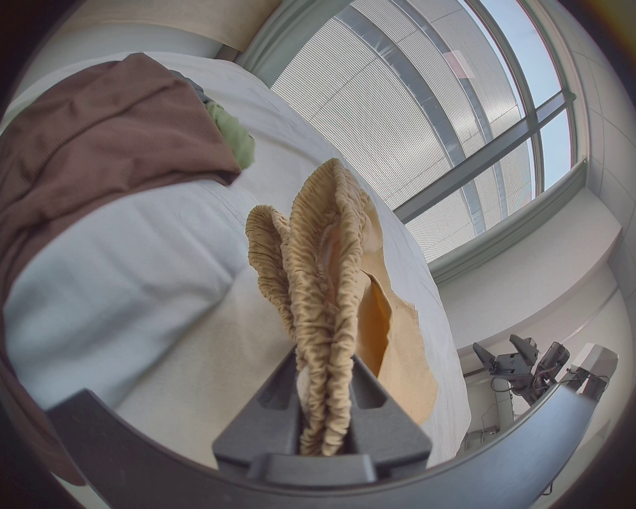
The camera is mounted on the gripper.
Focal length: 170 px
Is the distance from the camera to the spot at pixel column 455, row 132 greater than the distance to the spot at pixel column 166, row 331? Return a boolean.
True
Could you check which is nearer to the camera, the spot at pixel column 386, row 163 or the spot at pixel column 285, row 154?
The spot at pixel column 285, row 154.
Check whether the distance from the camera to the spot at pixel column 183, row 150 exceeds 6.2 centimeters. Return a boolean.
True
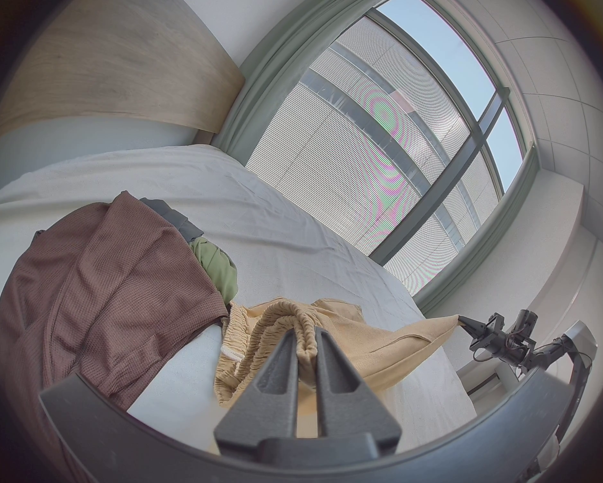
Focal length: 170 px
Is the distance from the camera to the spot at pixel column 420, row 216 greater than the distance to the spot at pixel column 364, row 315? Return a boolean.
True
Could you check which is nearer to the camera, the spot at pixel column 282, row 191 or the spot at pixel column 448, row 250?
The spot at pixel column 282, row 191.
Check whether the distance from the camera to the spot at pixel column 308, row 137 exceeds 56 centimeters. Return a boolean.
True
